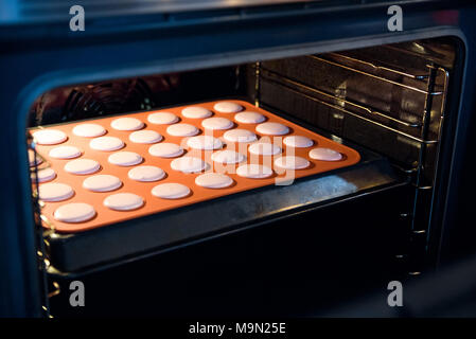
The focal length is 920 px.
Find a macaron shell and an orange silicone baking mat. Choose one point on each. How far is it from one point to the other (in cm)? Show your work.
Macaron shell: at (74, 212), depth: about 97.7 cm
Orange silicone baking mat: at (166, 166), depth: about 110.2 cm
Difference in the image plane: about 10.1 cm
Depth difference = 110.2 - 97.7 = 12.5 cm
Distance = sqrt(difference in the image plane^2 + depth difference^2) = sqrt(10.1^2 + 12.5^2) = 16.1 cm
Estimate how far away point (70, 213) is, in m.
0.97
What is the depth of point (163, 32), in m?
0.82
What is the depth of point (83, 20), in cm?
78.2
